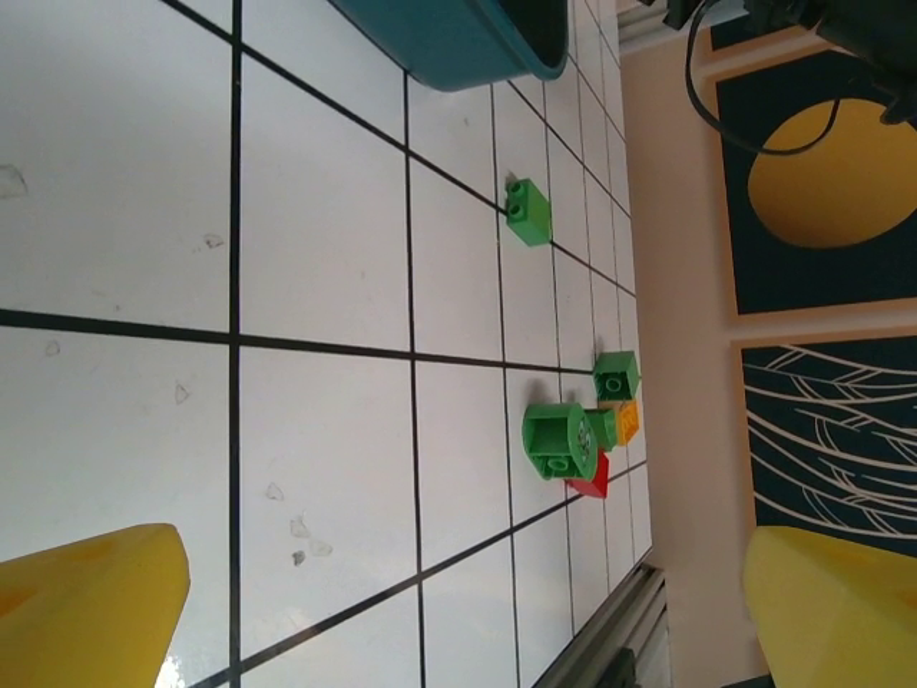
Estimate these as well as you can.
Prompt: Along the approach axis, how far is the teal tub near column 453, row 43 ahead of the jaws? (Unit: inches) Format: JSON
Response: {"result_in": 8.1}

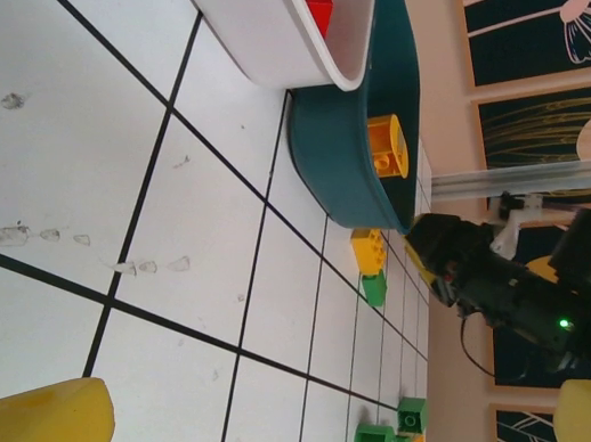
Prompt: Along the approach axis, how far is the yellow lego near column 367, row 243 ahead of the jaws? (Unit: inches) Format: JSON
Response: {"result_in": 13.3}

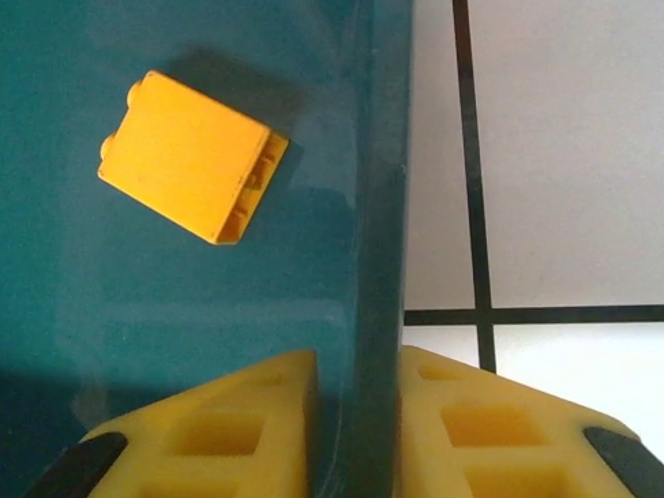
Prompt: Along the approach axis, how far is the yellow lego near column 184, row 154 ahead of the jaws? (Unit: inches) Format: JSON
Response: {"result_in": 2.2}

